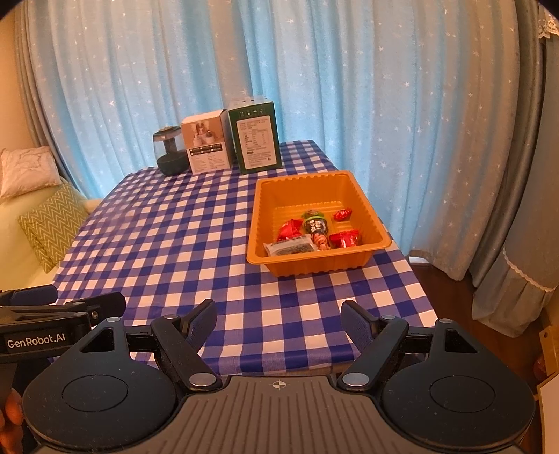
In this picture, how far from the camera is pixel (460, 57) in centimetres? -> 64.8 cm
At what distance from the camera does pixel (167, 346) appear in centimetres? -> 7.0 cm
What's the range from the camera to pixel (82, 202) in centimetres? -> 128.8 cm
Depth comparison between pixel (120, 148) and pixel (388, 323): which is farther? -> pixel (120, 148)
